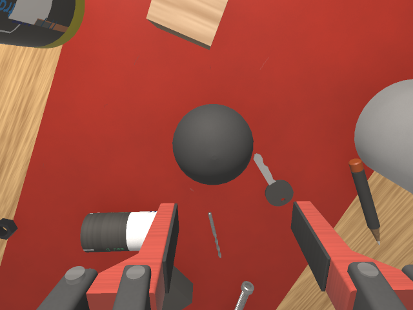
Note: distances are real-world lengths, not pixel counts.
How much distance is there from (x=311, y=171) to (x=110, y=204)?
0.601ft

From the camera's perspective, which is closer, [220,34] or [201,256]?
[220,34]

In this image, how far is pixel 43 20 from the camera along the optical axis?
0.515 feet

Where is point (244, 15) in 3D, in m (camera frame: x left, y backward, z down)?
(-0.028, -0.197, -0.103)

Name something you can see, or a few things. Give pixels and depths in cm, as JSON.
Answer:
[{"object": "battery", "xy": [115, 231], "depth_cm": 21.9}, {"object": "nut", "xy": [9, 227], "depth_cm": 24.3}, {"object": "key", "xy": [274, 186], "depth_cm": 23.7}, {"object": "ball", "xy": [213, 144], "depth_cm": 16.8}, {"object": "pen", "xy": [365, 197], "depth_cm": 23.4}, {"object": "block", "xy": [188, 19], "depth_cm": 16.2}]

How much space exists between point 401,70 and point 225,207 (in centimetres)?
18.1

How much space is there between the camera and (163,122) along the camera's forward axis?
0.222 m

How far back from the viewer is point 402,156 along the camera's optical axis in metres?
0.172

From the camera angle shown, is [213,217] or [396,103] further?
[213,217]

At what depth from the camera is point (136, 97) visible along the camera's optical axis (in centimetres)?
21.5

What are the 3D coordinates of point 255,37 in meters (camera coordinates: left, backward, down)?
(-0.037, -0.202, -0.089)

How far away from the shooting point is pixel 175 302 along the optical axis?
0.824 feet

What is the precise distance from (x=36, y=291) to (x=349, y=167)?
0.330m

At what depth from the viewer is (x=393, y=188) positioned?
24.4cm

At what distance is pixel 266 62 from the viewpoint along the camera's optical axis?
0.682 feet

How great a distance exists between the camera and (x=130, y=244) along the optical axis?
22.0cm

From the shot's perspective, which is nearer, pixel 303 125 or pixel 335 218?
pixel 303 125

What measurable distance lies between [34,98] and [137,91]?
8.5cm
